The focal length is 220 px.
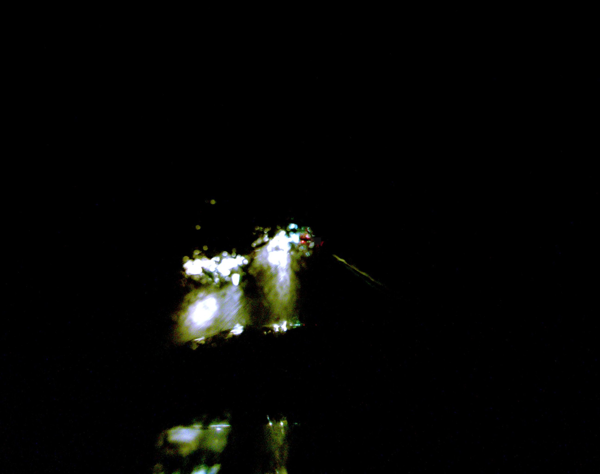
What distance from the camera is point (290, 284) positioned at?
7.31 meters

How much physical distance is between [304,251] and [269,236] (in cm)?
1528

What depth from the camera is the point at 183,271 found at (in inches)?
415

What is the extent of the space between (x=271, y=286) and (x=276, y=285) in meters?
0.20

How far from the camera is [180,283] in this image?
25.9ft

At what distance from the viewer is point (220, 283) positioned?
8864 mm

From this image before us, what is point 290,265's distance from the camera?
12214 mm

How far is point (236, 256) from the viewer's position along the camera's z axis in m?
9.19

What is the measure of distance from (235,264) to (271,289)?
3.06 meters

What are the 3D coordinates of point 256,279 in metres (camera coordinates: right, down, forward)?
(-1.76, 1.58, 8.29)

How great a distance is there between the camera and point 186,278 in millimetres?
8834

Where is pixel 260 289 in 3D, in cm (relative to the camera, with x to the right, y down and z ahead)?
(-129, 157, 664)

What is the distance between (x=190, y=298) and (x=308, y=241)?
21551 mm

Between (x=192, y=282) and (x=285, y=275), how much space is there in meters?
3.49

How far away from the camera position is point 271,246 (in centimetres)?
2994

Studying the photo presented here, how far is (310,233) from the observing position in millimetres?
27064

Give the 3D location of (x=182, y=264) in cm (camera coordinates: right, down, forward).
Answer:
(-642, 152, 1182)

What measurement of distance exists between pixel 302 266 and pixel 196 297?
250 inches
